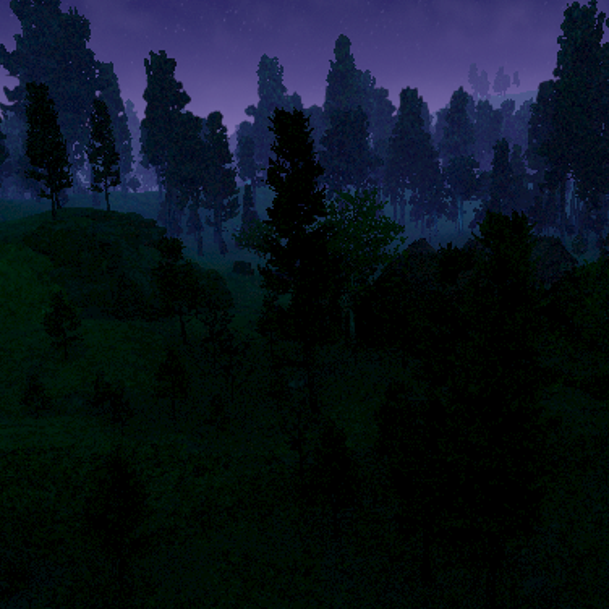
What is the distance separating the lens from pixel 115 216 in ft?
248

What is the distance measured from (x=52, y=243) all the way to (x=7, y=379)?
69.0 ft

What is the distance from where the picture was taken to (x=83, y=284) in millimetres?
60993

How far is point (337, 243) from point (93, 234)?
108ft

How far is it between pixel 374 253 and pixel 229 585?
36.6 meters

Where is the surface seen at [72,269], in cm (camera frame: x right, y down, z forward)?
(-2615, -395, 6084)

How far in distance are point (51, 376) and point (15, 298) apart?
50.7ft

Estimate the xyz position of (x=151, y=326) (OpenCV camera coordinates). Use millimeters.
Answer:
(-17608, 2525, 61597)

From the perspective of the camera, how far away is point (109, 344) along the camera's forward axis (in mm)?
53025

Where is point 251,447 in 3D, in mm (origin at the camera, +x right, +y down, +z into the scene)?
(-3929, 10904, 39768)

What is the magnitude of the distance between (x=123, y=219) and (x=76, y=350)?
30.4 m

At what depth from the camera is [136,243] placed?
252 feet

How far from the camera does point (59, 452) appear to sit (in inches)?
1371

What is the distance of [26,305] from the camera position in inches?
2263

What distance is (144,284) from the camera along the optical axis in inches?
2545

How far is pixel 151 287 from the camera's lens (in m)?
65.3

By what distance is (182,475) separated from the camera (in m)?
33.6
